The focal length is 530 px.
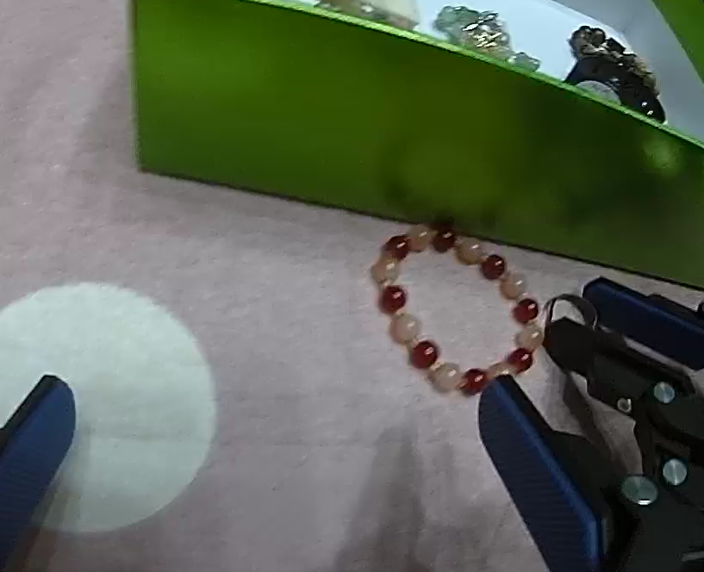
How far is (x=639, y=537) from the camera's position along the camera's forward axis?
0.214 ft

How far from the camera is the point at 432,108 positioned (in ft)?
0.42

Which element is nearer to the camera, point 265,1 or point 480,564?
point 265,1

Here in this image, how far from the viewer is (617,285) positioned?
175mm

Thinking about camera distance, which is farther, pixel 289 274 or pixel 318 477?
pixel 289 274

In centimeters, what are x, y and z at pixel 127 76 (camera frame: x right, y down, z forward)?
(-8.1, -7.7, 17.2)

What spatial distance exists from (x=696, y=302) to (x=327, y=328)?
183 mm

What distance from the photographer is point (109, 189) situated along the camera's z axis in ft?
0.49

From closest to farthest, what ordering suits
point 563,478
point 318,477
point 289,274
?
1. point 563,478
2. point 318,477
3. point 289,274

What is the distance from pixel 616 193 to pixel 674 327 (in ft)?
0.17

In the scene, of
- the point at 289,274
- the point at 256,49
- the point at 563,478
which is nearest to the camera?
the point at 563,478

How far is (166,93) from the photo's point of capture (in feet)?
0.41

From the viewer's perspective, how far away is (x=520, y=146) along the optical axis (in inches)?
5.52

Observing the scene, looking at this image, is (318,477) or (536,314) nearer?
(318,477)

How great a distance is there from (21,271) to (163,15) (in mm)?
84

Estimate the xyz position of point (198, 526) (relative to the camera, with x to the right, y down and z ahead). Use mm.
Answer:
(-36, 62, 120)

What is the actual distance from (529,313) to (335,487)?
8.8 cm

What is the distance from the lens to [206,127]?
13.8cm

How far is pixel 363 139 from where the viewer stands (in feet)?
0.47

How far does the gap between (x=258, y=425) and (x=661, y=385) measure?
115 mm

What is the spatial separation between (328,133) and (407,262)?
0.173 feet

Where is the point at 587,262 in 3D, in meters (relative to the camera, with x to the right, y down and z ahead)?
(0.096, -0.008, 0.200)

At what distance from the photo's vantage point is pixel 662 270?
0.20 metres
